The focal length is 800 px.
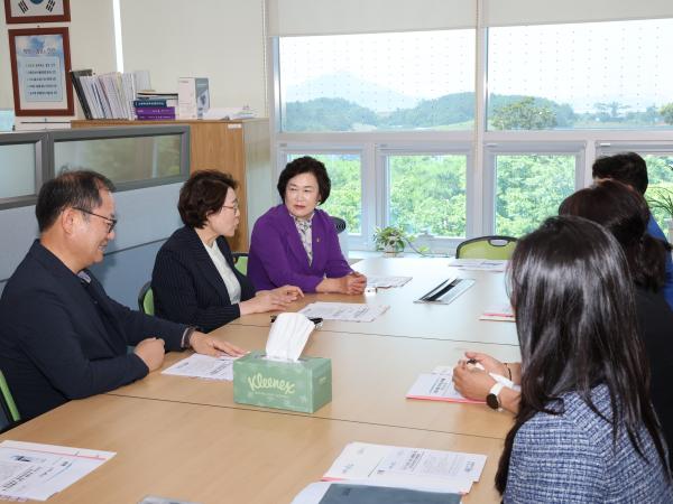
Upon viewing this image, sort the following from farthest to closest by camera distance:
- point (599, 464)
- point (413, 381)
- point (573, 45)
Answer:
point (573, 45)
point (413, 381)
point (599, 464)

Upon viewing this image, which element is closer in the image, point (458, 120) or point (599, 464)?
point (599, 464)

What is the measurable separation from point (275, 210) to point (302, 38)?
2394 millimetres

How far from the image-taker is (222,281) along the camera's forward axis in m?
3.37

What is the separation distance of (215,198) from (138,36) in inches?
134

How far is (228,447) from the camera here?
6.23 ft

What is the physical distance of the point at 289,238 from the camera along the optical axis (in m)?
3.92

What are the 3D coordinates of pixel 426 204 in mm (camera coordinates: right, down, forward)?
(666, -351, 5875)

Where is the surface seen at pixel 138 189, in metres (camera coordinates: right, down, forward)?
(-1.00, -0.31, 4.03)

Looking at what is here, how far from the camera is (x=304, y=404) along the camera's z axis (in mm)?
2102

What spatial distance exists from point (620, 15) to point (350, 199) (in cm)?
225

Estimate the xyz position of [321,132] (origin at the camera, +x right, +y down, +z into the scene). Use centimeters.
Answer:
(-11, -90, 599)

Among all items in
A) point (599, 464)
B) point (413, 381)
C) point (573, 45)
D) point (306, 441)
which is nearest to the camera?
point (599, 464)

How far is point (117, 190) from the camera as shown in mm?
3885

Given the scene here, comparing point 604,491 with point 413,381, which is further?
point 413,381

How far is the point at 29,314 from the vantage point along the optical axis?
229cm

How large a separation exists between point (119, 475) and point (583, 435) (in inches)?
39.9

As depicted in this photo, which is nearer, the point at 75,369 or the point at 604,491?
the point at 604,491

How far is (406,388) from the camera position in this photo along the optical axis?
2.30 meters

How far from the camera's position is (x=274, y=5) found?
5859 millimetres

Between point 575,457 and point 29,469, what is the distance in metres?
1.20

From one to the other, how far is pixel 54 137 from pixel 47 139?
0.19ft

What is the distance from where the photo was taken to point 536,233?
1402mm
